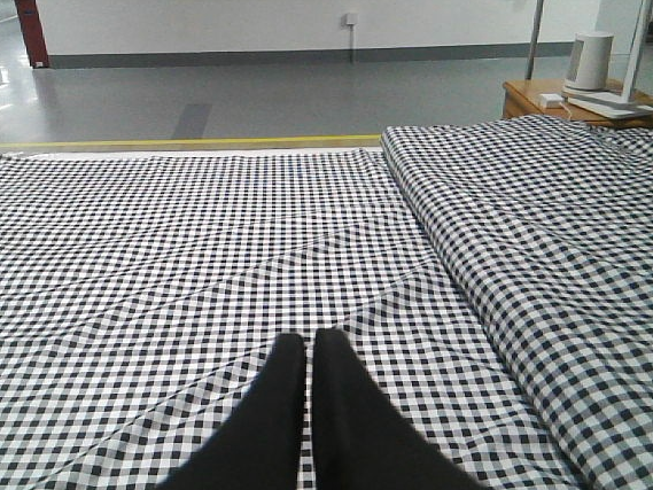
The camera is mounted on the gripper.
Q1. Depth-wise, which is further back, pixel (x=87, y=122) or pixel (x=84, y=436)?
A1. pixel (x=87, y=122)

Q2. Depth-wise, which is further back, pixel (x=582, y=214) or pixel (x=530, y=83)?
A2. pixel (x=530, y=83)

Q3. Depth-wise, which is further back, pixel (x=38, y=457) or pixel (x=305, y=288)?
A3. pixel (x=305, y=288)

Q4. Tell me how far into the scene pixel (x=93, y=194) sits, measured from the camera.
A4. approximately 124.5 cm

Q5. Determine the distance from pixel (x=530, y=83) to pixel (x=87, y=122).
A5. approximately 260.9 cm

